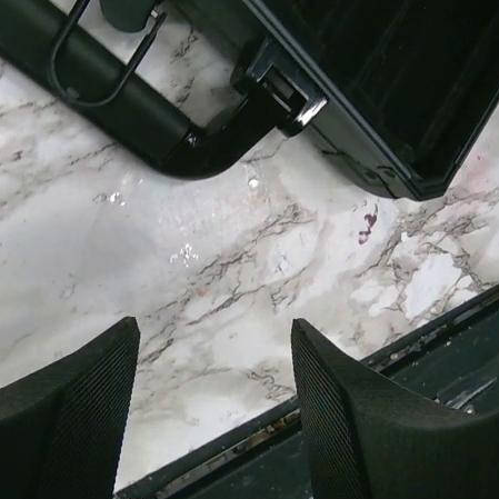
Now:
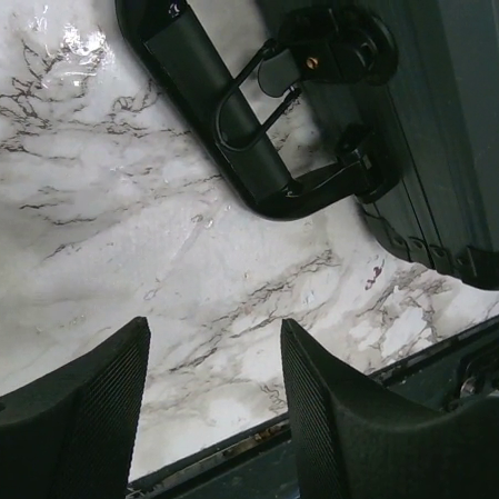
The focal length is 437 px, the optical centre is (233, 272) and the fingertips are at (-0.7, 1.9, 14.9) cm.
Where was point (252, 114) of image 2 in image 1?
[115, 59]
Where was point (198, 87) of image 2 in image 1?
[24, 38]
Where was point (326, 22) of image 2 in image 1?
out of view
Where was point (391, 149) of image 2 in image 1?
[297, 57]
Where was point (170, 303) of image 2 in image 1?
[96, 298]
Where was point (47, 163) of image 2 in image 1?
out of view
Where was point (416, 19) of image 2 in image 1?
out of view
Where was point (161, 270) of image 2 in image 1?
[72, 263]
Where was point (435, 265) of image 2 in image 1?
[419, 195]
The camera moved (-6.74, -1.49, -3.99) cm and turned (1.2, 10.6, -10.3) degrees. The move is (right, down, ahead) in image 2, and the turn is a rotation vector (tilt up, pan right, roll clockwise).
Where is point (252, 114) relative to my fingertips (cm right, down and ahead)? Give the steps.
Match in image 1: (115, 59)
Lens distortion: small
Without the rotation = (115, 59) rotated by (-1.2, -10.6, 10.3) degrees = (68, 32)
Disparity in x = 68 − 252 = -184 px
Pixels from centre = 68 − 233 = -165 px
Depth = (focal length × move right − pixels from centre × move ahead) ÷ disparity = (437 × (-6.74) − (-165) × (-3.99)) ÷ (-184) = (-2945.38 − 658.35) ÷ (-184) = -3603.73 ÷ (-184) = 19.6 cm
Right of the camera = (x − centre x) × depth ÷ focal length = (252 − 233) × 19.6 ÷ 437 = 0.9 cm
Down from the camera = (y − centre y) × depth ÷ focal length = (114 − 272) × 19.6 ÷ 437 = -7.1 cm
Offset = (right, down, depth) − fingertips = (0.9, -7.1, 19.6) − (-0.7, 1.9, 14.9) = (1.6, -9.0, 4.7) cm
Between the fingers? no
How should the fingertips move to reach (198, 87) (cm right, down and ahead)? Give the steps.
Match in image 1: (24, 38)
Lens distortion: small
Without the rotation = (24, 38) rotated by (-1.2, -10.6, 10.3) degrees = (-31, -18)
Disparity in x = -31 − 198 = -229 px
Pixels from centre = -31 − 233 = -264 px
Depth = (focal length × move right − pixels from centre × move ahead) ÷ disparity = (437 × (-6.74) − (-264) × (-3.99)) ÷ (-229) = (-2945.38 − 1053.36) ÷ (-229) = -3998.74 ÷ (-229) = 17.5 cm
Right of the camera = (x − centre x) × depth ÷ focal length = (198 − 233) × 17.5 ÷ 437 = -1.4 cm
Down from the camera = (y − centre y) × depth ÷ focal length = (87 − 272) × 17.5 ÷ 437 = -7.4 cm
Offset = (right, down, depth) − fingertips = (-1.4, -7.4, 17.5) − (-0.7, 1.9, 14.9) = (-0.7, -9.3, 2.6) cm
Between the fingers? no
